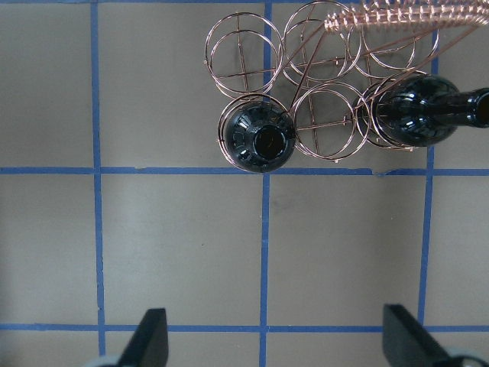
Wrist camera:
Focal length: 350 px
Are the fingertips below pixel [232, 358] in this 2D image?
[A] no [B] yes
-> [A]
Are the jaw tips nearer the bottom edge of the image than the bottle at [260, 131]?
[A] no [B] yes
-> [B]
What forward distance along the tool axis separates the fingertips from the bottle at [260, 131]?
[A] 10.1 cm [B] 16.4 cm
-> [A]
